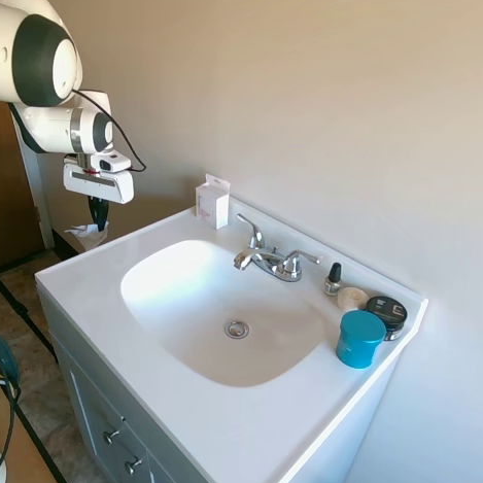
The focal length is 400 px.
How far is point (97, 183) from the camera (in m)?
0.993
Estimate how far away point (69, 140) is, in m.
0.837
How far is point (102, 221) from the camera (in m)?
1.051
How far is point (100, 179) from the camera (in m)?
0.987
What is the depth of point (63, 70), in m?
0.473
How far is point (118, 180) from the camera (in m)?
0.950
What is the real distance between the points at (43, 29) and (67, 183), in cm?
63.6
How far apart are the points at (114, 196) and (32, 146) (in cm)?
21.3
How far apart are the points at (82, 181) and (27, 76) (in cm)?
58.2
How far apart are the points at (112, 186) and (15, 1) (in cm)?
49.3
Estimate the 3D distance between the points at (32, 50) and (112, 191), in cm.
55.2
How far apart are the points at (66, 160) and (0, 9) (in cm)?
61.2
